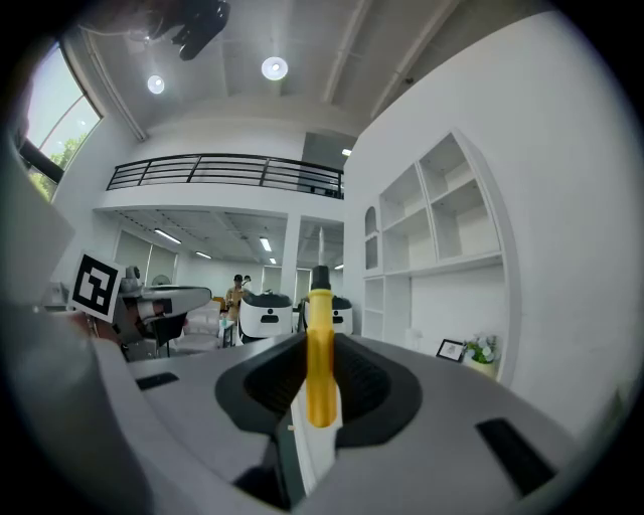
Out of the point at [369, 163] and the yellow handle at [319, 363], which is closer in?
yellow handle at [319, 363]
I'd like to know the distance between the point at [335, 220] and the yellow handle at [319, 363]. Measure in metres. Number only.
2.68
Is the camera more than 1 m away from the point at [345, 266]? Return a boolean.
true
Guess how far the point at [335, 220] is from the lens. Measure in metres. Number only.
2.65
